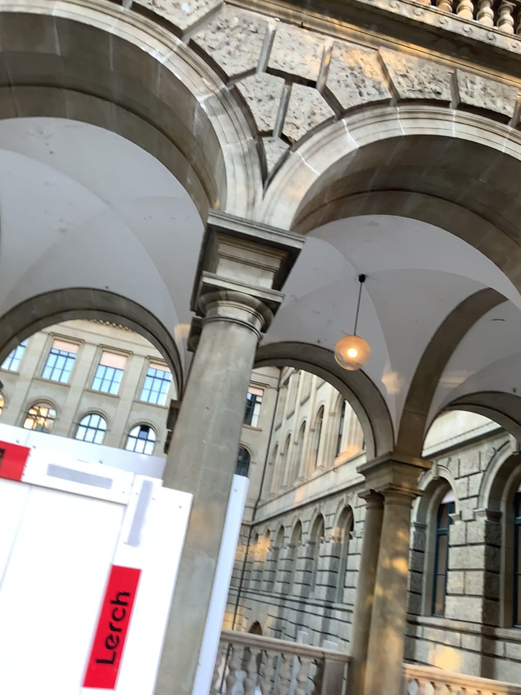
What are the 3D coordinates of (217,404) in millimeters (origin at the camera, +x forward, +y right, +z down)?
(3195, -235, 355)

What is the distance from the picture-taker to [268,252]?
355cm

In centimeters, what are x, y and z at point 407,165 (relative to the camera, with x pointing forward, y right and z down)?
(457, 116, -138)

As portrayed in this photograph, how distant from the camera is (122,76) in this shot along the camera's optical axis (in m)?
4.33

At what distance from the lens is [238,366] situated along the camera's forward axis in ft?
10.7

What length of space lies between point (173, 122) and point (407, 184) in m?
1.96

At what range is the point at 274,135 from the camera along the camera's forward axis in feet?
12.9

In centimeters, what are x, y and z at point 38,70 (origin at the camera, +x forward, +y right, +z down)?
(443, -170, -206)

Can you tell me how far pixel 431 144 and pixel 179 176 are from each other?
2015 mm

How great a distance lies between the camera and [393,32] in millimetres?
4504

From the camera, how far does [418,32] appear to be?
14.9ft

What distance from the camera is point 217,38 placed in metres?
4.11

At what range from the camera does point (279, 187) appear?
383 cm

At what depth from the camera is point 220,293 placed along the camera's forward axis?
3455 mm

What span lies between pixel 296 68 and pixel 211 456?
2.81 metres

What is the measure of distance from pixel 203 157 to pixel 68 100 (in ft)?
4.25

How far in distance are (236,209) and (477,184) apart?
85.3 inches
